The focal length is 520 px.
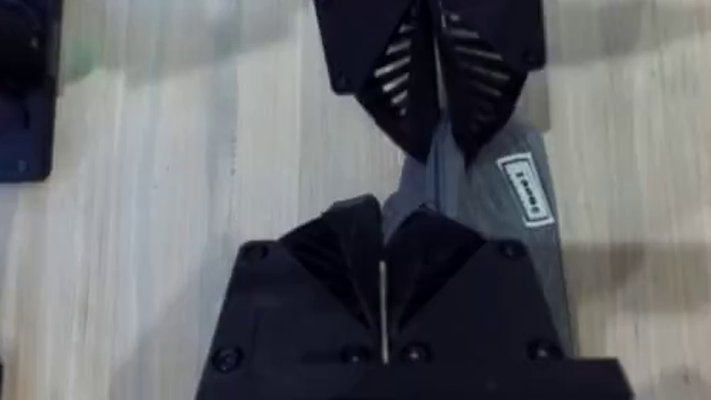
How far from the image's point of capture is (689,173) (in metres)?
0.267

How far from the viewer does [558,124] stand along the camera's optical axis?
0.288 m

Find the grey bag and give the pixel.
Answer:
(515, 229)

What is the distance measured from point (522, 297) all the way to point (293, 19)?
0.266 meters

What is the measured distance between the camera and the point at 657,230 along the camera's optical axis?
0.270 metres

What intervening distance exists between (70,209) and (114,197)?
38 millimetres

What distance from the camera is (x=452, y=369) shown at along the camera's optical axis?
0.368 feet

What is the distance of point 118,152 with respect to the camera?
0.373m

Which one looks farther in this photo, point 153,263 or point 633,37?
point 153,263

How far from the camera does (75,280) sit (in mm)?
376

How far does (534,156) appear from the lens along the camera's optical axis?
0.833ft

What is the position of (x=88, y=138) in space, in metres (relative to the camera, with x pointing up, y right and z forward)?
(0.045, -0.192, 0.381)

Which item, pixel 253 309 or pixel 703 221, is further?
pixel 703 221

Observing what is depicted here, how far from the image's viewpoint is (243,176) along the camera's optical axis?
34.4 centimetres

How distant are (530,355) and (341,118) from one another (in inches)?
9.00

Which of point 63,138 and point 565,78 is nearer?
point 565,78

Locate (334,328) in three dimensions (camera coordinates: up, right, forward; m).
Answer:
(-0.032, -0.005, 0.134)

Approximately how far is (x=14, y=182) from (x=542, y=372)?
0.403 meters
